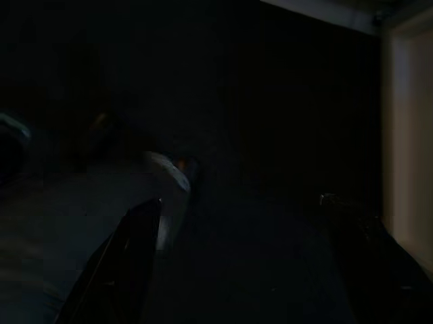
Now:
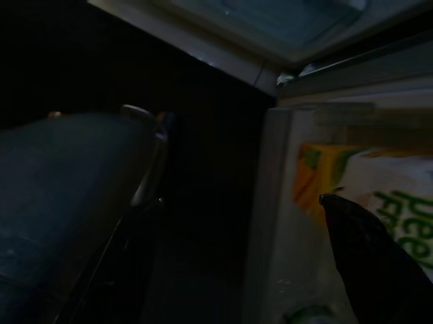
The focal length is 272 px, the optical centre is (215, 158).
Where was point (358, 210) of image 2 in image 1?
on the gripper
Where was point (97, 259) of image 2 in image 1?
on the gripper
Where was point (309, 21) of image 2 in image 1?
out of view
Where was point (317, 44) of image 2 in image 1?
out of view
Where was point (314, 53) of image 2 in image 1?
out of view
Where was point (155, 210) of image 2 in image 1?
on the gripper
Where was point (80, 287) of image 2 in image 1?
on the gripper
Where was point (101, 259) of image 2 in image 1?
on the gripper
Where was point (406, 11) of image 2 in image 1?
out of view
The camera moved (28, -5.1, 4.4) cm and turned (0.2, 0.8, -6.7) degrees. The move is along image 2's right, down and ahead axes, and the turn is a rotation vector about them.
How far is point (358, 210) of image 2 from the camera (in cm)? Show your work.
Same point in image 1: it moves with the camera, so can't triangulate
Estimated depth ≈ 9.2 cm
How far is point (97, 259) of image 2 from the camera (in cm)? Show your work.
Same point in image 1: it moves with the camera, so can't triangulate
Estimated depth ≈ 7.2 cm
